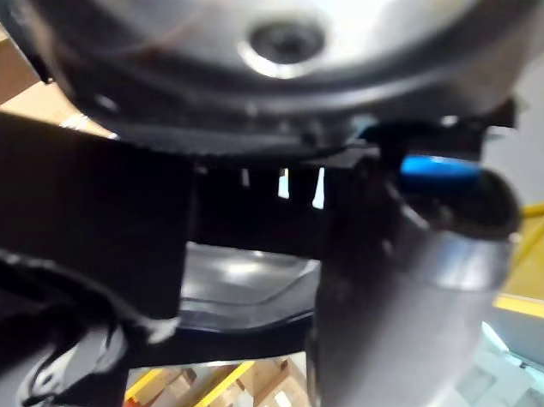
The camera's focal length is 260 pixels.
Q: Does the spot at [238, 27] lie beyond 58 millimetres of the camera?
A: no
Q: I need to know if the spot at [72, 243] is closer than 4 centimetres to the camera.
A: no
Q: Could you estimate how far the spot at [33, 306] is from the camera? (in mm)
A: about 85 millimetres
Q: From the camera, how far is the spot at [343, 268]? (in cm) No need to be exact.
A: about 6 centimetres
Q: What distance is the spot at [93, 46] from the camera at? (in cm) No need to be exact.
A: about 5 centimetres
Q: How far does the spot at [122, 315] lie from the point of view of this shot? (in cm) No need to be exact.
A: about 10 centimetres
